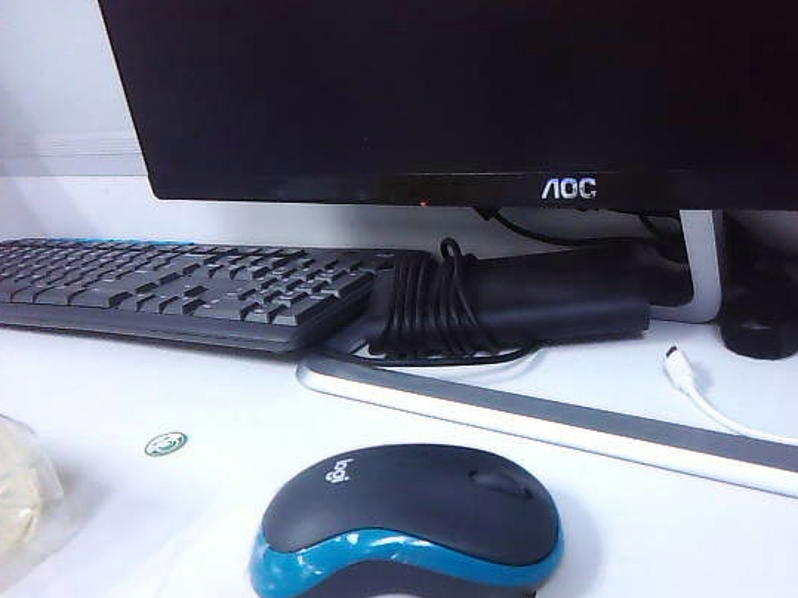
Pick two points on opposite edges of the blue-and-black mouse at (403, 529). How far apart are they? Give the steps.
True span: about 9.1 cm
Opposite edges: (258, 536), (558, 522)
Apparent span = sqrt((558 - 258)^2 + (536 - 522)^2) = 300 px
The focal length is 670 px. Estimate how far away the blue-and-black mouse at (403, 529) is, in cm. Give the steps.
Depth = focal length * true span / apparent span = 670 * 9.1 / 300 = 20.3 cm
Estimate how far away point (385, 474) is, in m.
0.20
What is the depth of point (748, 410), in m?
0.28
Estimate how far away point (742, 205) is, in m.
0.25
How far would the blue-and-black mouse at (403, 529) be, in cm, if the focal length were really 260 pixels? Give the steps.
Depth = focal length * true span / apparent span = 260 * 9.1 / 300 = 7.9 cm
